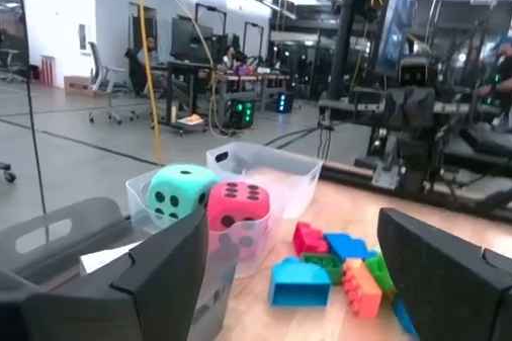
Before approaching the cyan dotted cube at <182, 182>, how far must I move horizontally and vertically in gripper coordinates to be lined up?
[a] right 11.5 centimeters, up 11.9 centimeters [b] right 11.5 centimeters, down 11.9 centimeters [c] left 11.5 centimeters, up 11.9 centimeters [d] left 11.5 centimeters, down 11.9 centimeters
[d]

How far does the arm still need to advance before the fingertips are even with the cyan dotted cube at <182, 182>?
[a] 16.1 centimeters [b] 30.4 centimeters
[b]

